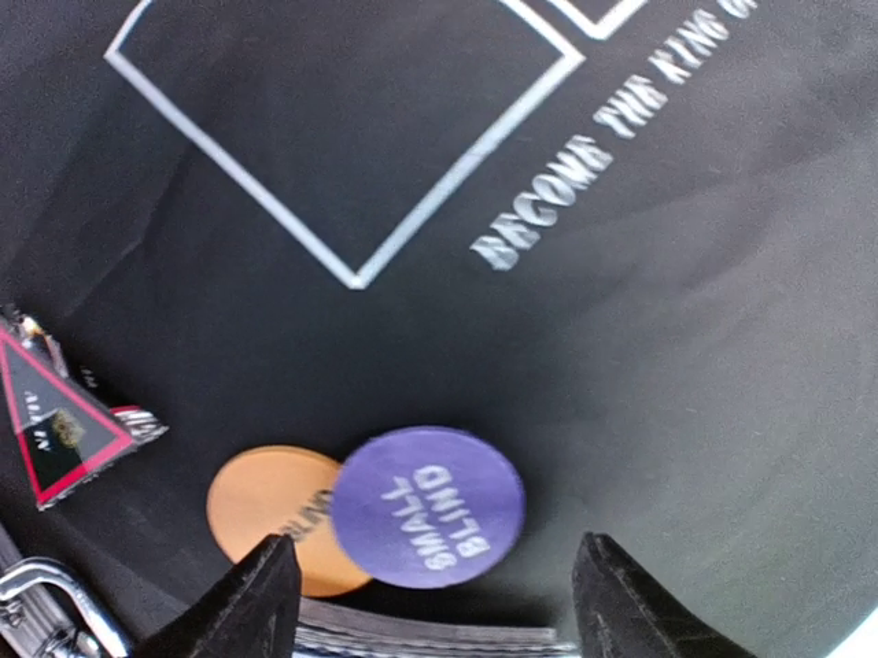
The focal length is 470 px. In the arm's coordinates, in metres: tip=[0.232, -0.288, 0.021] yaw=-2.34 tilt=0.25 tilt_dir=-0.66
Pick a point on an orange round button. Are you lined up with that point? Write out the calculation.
Orange round button: pixel (276, 487)
Spot straight below the gripper: (438, 526)
Offset right in the image ≈ -0.041 m
Offset up in the image ≈ 0.008 m
Image right, in the arm's axes = (cos(yaw), sin(yaw)) = (cos(-2.34), sin(-2.34)) = (-0.696, -0.718)
Image up, in the arm's axes = (-sin(yaw), cos(yaw)) = (0.718, -0.696)
Move = offset right · image right + offset up · image up = -0.041 · (-0.696, -0.718) + 0.008 · (0.718, -0.696) = (0.034, 0.024) m
New position = tip + move = (0.232, -0.288) + (0.034, 0.024) = (0.266, -0.264) m
Distance to move = √(0.034² + 0.024²) = 0.042 m
Lined up (within 0.02 m)? 0.042 ≥ 0.02, so no
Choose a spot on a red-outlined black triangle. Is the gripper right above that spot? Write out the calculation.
Red-outlined black triangle: pixel (89, 466)
Spot straight below the gripper: (438, 526)
Offset right in the image ≈ -0.097 m
Offset up in the image ≈ 0.010 m
Image right, in the arm's axes = (cos(yaw), sin(yaw)) = (cos(-2.34), sin(-2.34)) = (-0.696, -0.718)
Image up, in the arm's axes = (-sin(yaw), cos(yaw)) = (0.718, -0.696)
Move = offset right · image right + offset up · image up = -0.097 · (-0.696, -0.718) + 0.010 · (0.718, -0.696) = (0.075, 0.063) m
New position = tip + move = (0.232, -0.288) + (0.075, 0.063) = (0.307, -0.225) m
Distance to move = √(0.075² + 0.063²) = 0.098 m
Lined up (within 0.02 m)? 0.098 ≥ 0.02, so no
